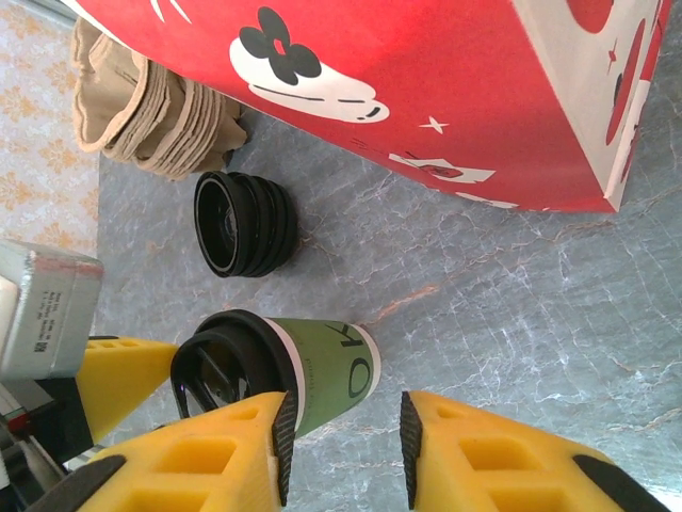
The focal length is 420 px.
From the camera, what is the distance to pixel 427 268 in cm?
29.4

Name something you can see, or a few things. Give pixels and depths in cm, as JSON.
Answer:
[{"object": "red paper bag", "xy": [448, 96], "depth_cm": 9.0}]

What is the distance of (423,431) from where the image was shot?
0.071m

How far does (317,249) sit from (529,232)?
0.570 feet

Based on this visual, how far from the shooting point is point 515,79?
0.256 feet

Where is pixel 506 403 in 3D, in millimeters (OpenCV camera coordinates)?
(99, 93, 254)

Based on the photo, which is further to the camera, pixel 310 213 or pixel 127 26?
pixel 310 213

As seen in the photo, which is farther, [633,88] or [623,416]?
[623,416]

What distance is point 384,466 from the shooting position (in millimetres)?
304

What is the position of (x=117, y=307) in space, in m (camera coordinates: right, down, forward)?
(-0.325, 0.079, 0.590)

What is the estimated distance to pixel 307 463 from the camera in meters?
0.351

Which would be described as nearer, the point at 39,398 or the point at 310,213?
the point at 39,398

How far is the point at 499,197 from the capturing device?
191mm

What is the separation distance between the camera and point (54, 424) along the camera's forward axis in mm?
165

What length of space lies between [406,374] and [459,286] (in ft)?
0.248

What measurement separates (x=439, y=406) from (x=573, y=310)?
0.628 ft

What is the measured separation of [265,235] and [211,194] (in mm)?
76

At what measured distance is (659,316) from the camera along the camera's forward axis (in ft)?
0.693
